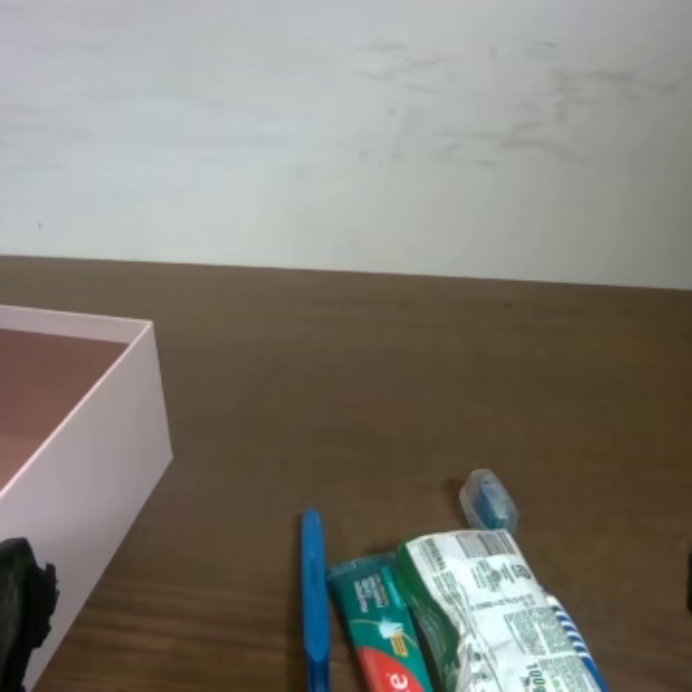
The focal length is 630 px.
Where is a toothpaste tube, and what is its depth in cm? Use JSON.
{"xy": [370, 602], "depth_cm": 27.2}
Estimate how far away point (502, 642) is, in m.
0.236
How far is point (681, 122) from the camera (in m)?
0.529
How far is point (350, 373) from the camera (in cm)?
46.1
